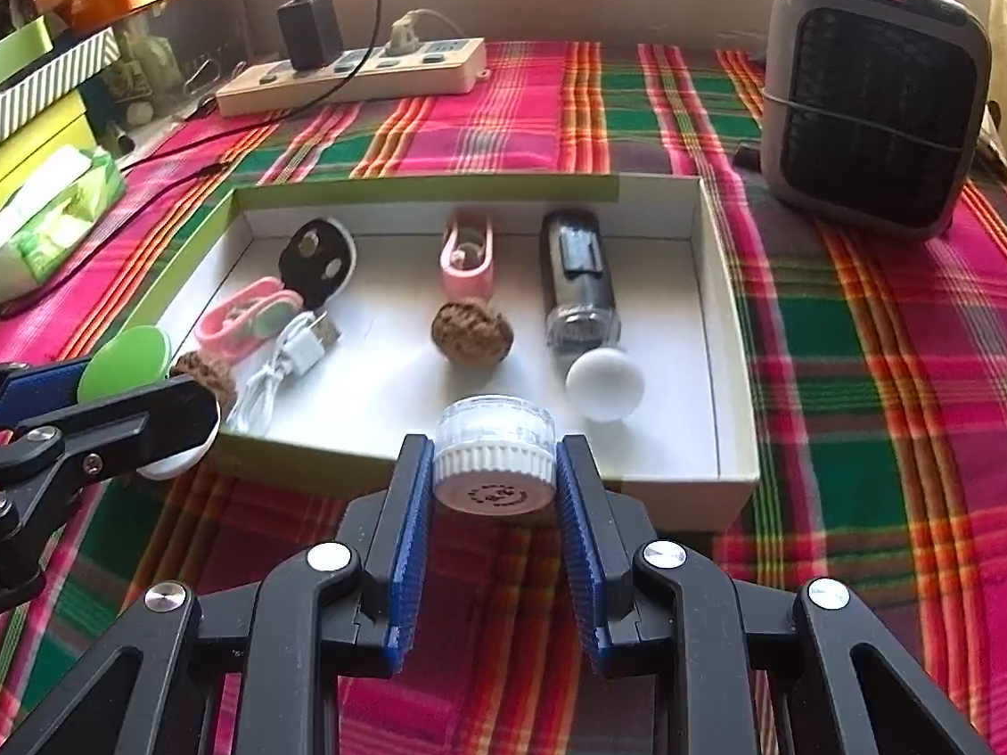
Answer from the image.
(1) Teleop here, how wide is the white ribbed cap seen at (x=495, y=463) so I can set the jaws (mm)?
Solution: 25 millimeters
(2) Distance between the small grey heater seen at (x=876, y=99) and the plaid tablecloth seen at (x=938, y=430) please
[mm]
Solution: 149 millimeters
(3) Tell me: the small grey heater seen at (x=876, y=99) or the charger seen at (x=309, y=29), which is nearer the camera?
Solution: The small grey heater
